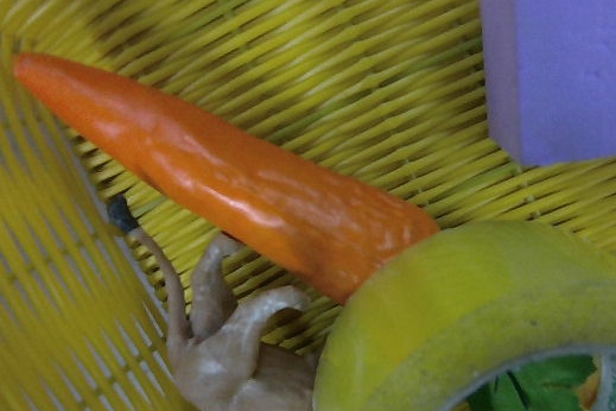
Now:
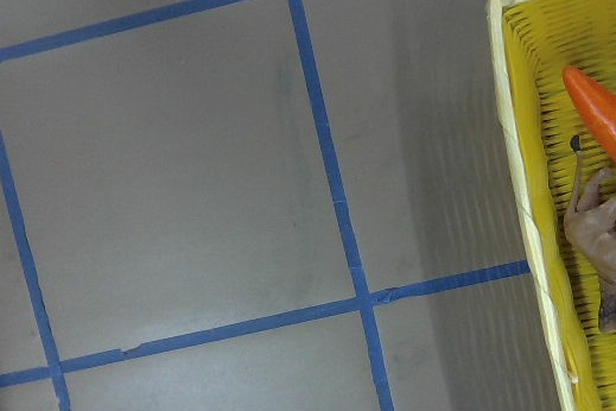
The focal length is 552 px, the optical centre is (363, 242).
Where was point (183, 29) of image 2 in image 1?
out of view
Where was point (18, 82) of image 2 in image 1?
out of view
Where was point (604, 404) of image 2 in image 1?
out of view
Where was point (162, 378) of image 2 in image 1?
out of view
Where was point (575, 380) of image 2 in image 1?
out of view
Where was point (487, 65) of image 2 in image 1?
out of view
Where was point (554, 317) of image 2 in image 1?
out of view
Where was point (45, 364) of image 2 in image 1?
out of view
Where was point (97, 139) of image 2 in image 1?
out of view
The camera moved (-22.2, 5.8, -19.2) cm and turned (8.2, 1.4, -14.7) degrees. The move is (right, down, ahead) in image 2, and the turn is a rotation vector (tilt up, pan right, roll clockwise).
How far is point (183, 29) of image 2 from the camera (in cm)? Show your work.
Match in image 1: out of view, so can't triangulate
Estimated depth ≈ 40.1 cm
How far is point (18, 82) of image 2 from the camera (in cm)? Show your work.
Match in image 1: out of view, so can't triangulate
Estimated depth ≈ 41.0 cm
